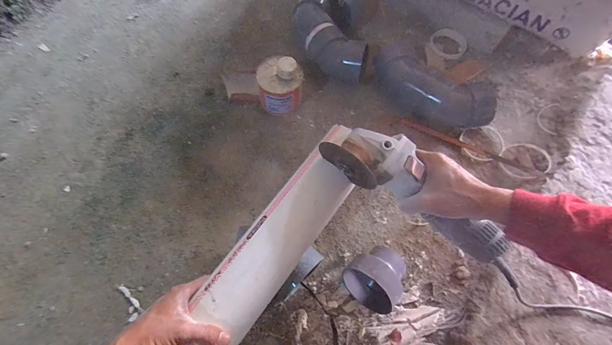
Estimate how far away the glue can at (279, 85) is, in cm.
65.2
